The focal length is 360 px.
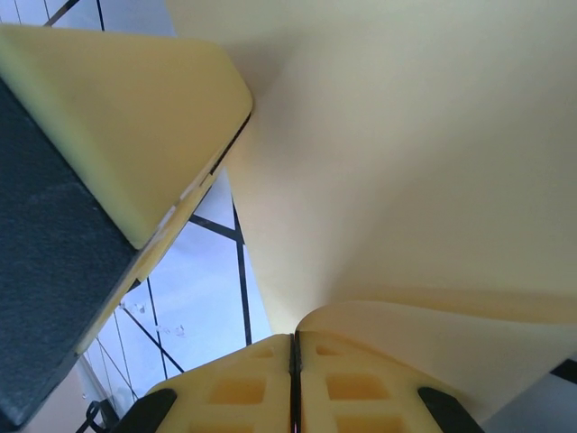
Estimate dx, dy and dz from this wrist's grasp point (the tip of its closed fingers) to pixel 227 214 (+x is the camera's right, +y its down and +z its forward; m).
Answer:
(-0.023, -0.037, 0.032)

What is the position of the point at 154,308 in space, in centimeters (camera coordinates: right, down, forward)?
(-8.0, 5.3, 21.3)

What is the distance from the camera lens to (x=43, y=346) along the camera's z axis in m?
0.054

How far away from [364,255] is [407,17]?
49 mm

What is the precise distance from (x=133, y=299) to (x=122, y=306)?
0.134ft

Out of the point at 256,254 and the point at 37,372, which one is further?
the point at 256,254

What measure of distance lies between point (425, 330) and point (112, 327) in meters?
0.323

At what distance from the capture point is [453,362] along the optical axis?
72 mm

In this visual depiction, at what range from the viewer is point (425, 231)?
7.0 centimetres

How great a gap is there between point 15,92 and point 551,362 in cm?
9.1

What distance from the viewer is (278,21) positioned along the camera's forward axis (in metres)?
0.085

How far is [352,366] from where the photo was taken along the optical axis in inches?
2.77

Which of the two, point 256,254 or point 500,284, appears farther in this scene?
point 256,254

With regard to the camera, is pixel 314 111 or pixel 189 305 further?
pixel 189 305

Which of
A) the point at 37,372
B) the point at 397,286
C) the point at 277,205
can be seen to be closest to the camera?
the point at 37,372

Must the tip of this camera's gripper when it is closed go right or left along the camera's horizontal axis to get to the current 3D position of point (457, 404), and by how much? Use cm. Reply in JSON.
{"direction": "right", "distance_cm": 2.5}

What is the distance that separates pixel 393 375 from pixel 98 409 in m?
0.507

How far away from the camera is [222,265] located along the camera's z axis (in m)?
0.137

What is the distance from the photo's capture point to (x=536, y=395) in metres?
0.062

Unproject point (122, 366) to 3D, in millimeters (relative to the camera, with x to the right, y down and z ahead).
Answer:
(-156, 138, 333)

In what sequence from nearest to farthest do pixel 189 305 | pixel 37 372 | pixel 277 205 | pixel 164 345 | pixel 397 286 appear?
pixel 37 372 → pixel 397 286 → pixel 277 205 → pixel 189 305 → pixel 164 345

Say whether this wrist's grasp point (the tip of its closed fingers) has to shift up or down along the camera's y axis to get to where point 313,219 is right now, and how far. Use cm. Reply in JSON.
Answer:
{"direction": "up", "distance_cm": 3.5}

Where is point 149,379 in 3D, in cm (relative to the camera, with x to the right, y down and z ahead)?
(-10.5, 12.0, 26.7)

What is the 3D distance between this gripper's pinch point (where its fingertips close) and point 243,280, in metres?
0.041

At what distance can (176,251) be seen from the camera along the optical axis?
16.7 centimetres

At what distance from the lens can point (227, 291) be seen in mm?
139

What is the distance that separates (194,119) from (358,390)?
0.060m
